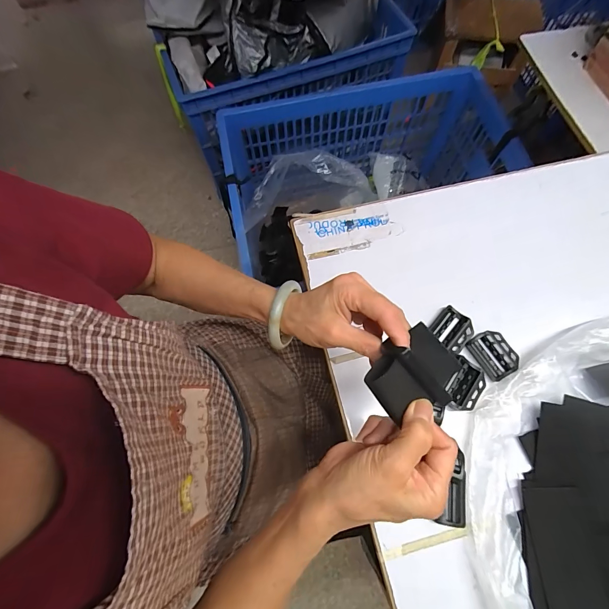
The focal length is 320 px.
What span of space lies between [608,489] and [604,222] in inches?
14.83

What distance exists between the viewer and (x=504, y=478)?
0.377 meters

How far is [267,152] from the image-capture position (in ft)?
3.669

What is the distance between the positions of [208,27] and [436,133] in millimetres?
849

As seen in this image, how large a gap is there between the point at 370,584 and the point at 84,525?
3.610 ft

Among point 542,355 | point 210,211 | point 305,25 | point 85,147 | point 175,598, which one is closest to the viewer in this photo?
point 175,598

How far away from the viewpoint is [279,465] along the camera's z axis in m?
0.440

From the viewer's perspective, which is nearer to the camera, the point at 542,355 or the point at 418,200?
the point at 542,355

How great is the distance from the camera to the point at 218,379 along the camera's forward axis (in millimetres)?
401

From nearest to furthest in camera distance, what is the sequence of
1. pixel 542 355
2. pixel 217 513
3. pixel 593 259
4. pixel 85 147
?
pixel 217 513, pixel 542 355, pixel 593 259, pixel 85 147

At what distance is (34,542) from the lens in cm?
15.9

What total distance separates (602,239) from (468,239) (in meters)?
0.200

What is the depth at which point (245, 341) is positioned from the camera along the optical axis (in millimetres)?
498

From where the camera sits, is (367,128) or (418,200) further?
(367,128)

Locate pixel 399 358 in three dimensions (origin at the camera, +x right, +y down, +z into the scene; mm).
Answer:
(71, 40, 241)

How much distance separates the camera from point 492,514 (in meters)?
0.362

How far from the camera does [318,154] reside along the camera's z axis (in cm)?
84.8

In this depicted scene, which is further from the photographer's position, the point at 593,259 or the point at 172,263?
the point at 593,259

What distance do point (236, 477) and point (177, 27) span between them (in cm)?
129.2

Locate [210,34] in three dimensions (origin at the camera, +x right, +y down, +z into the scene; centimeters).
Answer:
(-31.4, -89.8, 107.3)

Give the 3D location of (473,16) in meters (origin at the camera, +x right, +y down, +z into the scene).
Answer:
(0.596, -1.013, 1.135)

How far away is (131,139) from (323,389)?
1.723m

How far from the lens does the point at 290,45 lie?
39.56 inches
